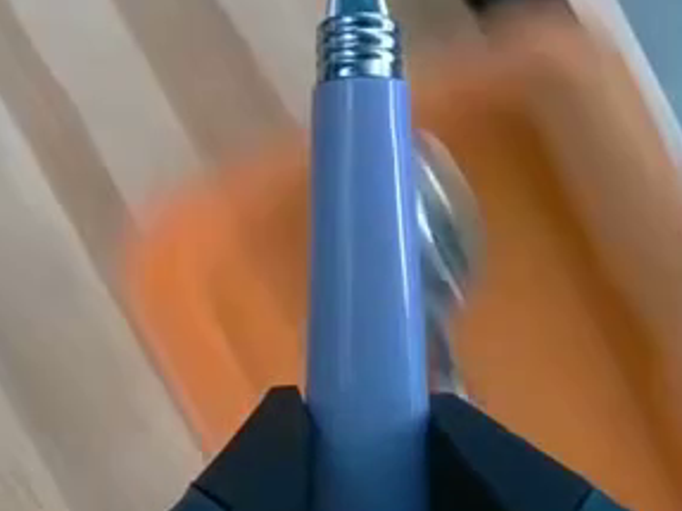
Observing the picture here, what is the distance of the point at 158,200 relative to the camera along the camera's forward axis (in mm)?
239

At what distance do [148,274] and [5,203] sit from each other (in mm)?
49

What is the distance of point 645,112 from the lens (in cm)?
19.0

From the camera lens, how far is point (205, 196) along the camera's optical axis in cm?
24.1

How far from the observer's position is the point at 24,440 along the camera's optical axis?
9.21 inches

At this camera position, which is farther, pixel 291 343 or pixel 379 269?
pixel 291 343

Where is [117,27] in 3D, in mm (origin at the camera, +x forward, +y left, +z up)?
(238, 69, 70)

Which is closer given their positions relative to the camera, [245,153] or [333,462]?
[333,462]

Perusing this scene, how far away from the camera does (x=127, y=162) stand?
0.782 feet

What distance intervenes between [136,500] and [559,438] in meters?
0.137

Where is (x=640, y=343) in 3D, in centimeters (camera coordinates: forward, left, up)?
(23.4, -9.0, -2.7)

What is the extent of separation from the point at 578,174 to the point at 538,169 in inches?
1.18

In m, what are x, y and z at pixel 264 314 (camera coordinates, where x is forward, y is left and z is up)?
(0.241, 0.024, -0.019)

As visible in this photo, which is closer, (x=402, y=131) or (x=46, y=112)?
(x=402, y=131)

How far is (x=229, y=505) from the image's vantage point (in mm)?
68

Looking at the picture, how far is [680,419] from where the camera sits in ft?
0.759

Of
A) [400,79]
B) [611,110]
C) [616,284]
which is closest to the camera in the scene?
[400,79]

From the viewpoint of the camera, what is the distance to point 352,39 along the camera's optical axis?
10.4cm

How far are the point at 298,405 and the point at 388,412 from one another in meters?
0.011

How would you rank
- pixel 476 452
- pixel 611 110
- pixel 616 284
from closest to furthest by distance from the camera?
pixel 476 452 → pixel 611 110 → pixel 616 284

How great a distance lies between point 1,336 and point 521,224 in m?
0.167

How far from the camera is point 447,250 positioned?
0.240 metres

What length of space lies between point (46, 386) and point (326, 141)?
0.170m
